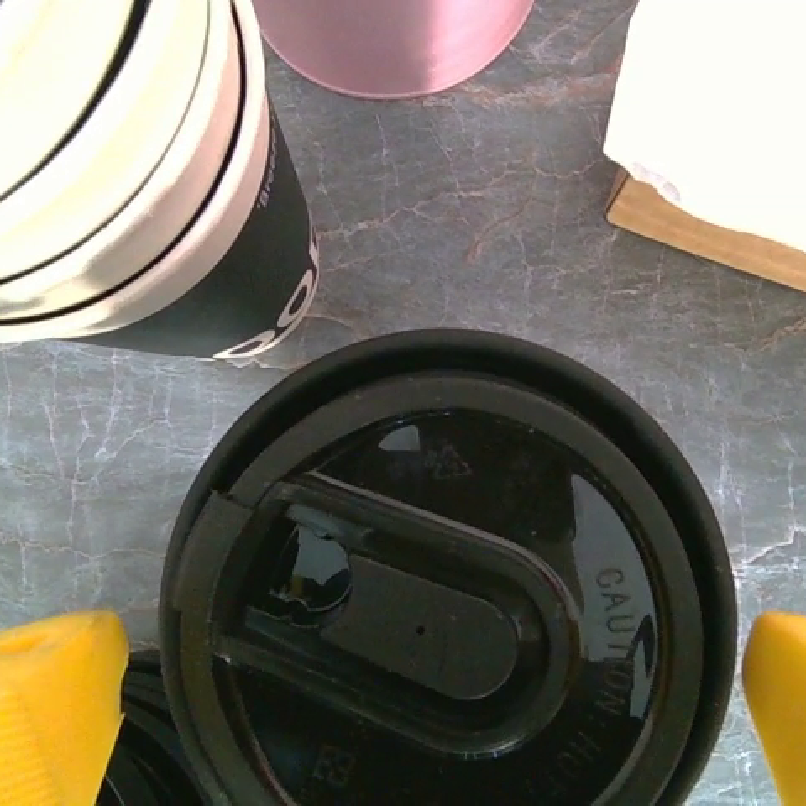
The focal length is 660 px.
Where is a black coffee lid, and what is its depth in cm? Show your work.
Pixel: (449, 586)
Opposite edges: (165, 568), (729, 568)
Span in the image = 729 - 165 = 564 px
Physical span: about 8.3 cm
Depth = focal length * physical span / span in the image = 660 * 8.3 / 564 = 9.7 cm
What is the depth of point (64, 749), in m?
0.079
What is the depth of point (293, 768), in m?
0.090
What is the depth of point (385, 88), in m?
0.219
